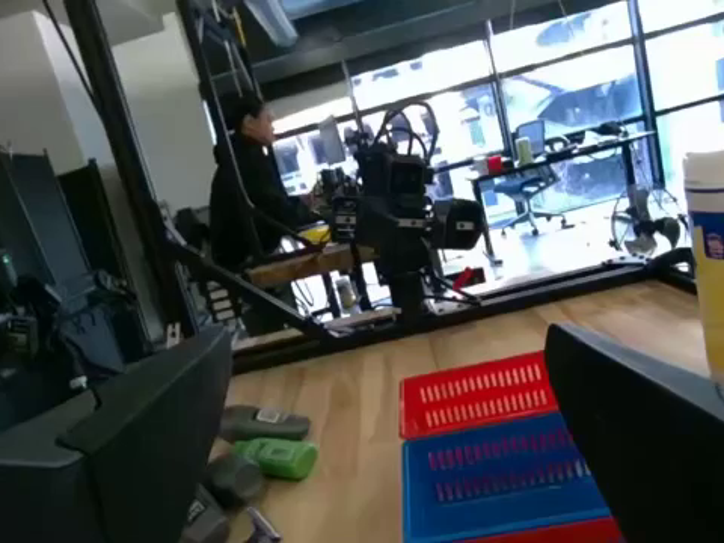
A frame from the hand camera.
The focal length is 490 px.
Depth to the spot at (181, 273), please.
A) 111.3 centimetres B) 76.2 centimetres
B
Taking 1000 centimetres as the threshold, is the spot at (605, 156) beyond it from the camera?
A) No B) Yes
A
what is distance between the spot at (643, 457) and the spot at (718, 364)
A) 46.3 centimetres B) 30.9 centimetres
A
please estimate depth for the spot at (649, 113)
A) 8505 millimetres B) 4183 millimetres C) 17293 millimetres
B
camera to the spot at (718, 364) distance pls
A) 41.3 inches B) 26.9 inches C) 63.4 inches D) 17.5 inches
D
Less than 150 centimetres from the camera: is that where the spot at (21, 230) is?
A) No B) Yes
A
